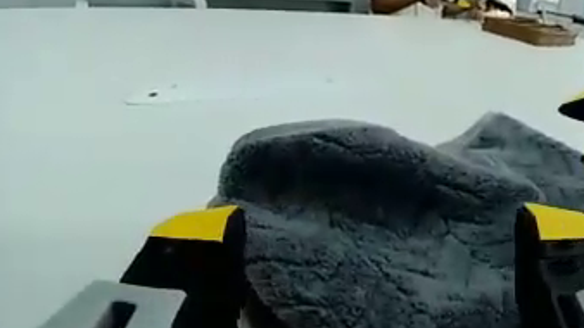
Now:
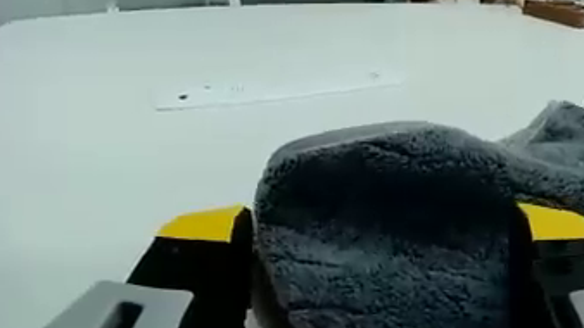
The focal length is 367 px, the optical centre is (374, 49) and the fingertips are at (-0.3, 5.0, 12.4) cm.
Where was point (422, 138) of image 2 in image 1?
[357, 134]
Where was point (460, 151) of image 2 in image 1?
[388, 146]
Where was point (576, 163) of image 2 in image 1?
[502, 166]
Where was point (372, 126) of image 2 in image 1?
[317, 122]
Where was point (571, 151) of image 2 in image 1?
[499, 156]
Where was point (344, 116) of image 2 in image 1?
[297, 113]
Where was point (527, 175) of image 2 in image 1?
[446, 169]
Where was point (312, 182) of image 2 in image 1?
[266, 164]
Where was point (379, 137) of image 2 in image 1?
[321, 130]
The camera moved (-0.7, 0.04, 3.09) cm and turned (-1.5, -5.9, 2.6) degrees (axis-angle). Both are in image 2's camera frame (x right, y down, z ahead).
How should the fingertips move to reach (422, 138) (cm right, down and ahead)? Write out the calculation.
Match in image 1: (357, 134)
Lens distortion: too large to triangulate
Estimated depth: about 13.3 cm
Right of the camera = (x - centre x) * depth / focal length = (422 - 374) * 13.3 / 367 = 1.7 cm
Down from the camera = (y - centre y) * depth / focal length = (138 - 49) * 13.3 / 367 = 3.2 cm
From the fingertips = (right, down, depth) - fingertips = (1.7, 3.2, 13.3) - (-0.3, 5.0, 12.4) = (2.0, -1.8, 0.9) cm
Is that point where the fingertips would close? maybe
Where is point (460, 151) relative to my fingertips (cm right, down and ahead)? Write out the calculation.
Match in image 1: (388, 146)
Lens distortion: too large to triangulate
Estimated depth: about 13.2 cm
Right of the camera: about 3.2 cm
Down from the camera: about 3.8 cm
From the fingertips = (right, down, depth) - fingertips = (3.2, 3.8, 13.2) - (-0.3, 5.0, 12.4) = (3.5, -1.2, 0.8) cm
Is that point where the fingertips would close? maybe
